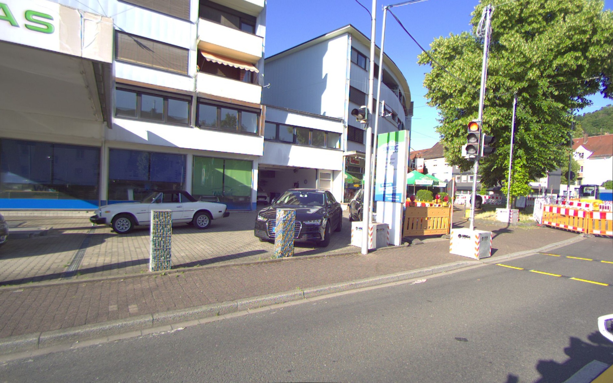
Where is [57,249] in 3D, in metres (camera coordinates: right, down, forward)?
(-5.30, 1.14, 6.64)

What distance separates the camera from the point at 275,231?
21.3 ft

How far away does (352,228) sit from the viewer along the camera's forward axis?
332 inches

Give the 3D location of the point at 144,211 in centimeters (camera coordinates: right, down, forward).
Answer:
(-499, 52, 956)

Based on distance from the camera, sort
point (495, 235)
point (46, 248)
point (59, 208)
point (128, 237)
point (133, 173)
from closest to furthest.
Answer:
point (46, 248) < point (128, 237) < point (495, 235) < point (59, 208) < point (133, 173)

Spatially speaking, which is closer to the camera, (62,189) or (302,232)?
(302,232)

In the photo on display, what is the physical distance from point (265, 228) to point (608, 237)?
1334 centimetres

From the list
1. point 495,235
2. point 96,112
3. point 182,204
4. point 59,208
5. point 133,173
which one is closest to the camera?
point 182,204

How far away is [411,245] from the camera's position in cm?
835

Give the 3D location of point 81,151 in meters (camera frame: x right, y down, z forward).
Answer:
(-10.11, -1.80, 14.00)

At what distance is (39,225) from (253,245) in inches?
261

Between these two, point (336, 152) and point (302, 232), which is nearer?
point (302, 232)

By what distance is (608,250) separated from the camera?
8.88 metres

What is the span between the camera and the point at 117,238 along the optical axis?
8.02m

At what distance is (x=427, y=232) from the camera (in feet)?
36.5

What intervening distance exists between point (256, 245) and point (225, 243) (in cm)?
76

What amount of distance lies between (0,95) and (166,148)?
20.7ft

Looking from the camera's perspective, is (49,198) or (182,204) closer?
(182,204)

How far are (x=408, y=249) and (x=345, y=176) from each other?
14.6 metres

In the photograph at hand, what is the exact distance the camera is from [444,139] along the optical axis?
17.4 metres

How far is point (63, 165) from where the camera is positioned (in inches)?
536

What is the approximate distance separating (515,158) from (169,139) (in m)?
17.6

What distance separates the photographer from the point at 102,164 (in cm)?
1430
